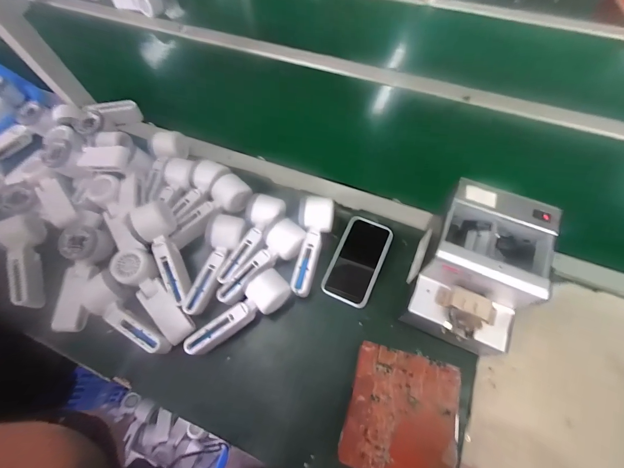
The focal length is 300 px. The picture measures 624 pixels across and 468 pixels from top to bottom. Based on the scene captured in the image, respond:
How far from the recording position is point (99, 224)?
500 mm

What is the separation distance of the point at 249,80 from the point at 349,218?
0.752m

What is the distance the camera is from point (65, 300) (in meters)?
0.454

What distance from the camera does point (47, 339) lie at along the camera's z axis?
491mm

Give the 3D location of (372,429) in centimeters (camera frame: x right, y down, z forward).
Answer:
(7.3, 23.8, 36.2)

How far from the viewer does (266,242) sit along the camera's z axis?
46.8 centimetres

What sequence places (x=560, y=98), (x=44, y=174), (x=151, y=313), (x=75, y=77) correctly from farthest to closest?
1. (x=560, y=98)
2. (x=75, y=77)
3. (x=44, y=174)
4. (x=151, y=313)

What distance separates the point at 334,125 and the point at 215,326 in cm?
106.9

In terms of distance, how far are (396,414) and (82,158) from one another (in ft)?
2.041

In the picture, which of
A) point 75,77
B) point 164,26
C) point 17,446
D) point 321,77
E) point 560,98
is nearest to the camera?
point 17,446

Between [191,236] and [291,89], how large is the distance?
0.830 metres

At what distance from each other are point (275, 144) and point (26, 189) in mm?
807

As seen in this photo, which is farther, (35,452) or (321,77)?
(321,77)

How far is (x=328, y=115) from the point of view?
1.246 m

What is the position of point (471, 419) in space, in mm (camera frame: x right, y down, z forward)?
(212, 247, 396)

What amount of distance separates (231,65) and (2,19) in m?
0.571

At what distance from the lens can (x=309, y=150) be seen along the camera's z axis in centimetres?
127.5

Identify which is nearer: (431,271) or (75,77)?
(431,271)

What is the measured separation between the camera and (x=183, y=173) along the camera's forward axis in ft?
1.713

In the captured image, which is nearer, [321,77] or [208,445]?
[208,445]

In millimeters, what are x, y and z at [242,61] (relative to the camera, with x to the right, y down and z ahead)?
(-225, -563, 970)

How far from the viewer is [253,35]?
3.533 feet

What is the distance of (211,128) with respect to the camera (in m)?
0.989
